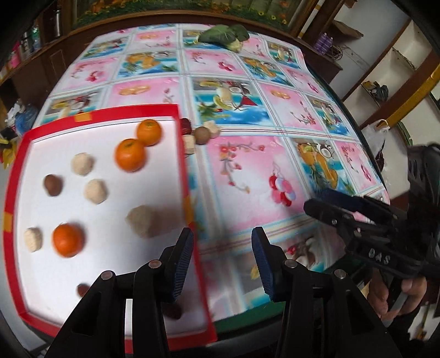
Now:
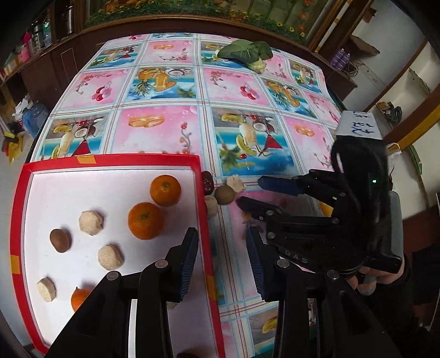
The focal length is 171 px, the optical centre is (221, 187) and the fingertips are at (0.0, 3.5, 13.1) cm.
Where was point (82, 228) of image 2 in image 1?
[73, 169]
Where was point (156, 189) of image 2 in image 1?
[140, 130]
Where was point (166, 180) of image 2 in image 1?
[149, 121]
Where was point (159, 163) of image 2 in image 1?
[144, 114]
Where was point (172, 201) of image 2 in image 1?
[154, 138]
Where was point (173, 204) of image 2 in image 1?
[155, 141]
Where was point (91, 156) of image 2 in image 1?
[87, 113]
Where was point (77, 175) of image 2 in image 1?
[72, 134]
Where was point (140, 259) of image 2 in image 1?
[124, 193]
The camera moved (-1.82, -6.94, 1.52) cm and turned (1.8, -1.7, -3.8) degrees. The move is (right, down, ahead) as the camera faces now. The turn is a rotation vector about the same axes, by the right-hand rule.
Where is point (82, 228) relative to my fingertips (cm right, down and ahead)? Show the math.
Same point in image 1: (73, 169)
Lens distortion: too large to triangulate
Estimated depth ≈ 13.0 cm
Right of the camera ≈ -14.6 cm
Down from the camera ≈ 4.2 cm
From the fingertips = (right, down, depth) - fingertips = (-14.6, 4.2, 13.0) - (0.0, 3.5, 13.1) = (-14.6, 0.7, -0.1) cm
Would closing now pinch that exact spot? no
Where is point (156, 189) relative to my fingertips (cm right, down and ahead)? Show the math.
Same point in image 1: (140, 130)
Lens distortion: too large to triangulate
Estimated depth ≈ 16.3 cm
Right of the camera ≈ -6.6 cm
Down from the camera ≈ 0.2 cm
From the fingertips = (right, down, depth) - fingertips = (-6.6, 0.2, 16.3) - (0.0, 3.5, 13.1) = (-6.6, -3.3, 3.2) cm
Would closing now pinch that exact spot? no
